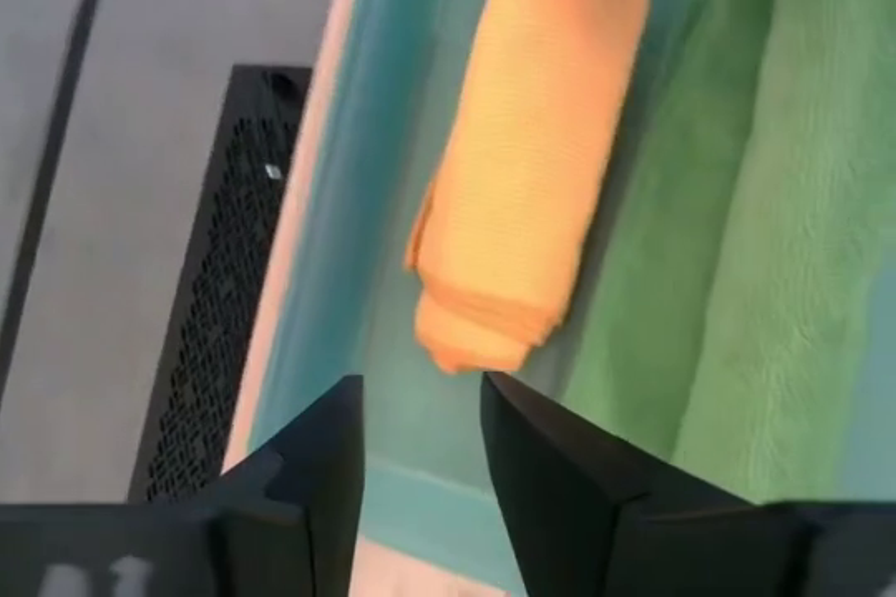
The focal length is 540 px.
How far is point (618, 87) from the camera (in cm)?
18.3
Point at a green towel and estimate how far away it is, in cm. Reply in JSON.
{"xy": [636, 362], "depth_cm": 18.2}
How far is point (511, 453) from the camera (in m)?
0.09
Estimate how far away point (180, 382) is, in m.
0.65
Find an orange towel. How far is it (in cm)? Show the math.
Pixel: (510, 199)
Edge pixels: (444, 158), (596, 199)
Size in pixels = sqrt((596 - 444)^2 + (199 - 158)^2) = 157 px
True size ≈ 5.4 cm
Distance = focal length * true size / size in pixels = 540 * 5.4 / 157 = 18.6 cm
